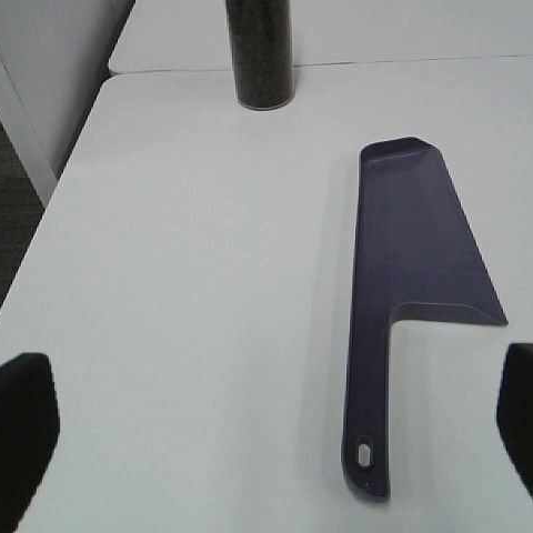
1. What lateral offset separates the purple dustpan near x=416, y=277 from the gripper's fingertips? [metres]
0.117 m to the right.
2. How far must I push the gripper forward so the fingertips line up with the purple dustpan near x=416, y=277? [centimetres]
29.7 cm.
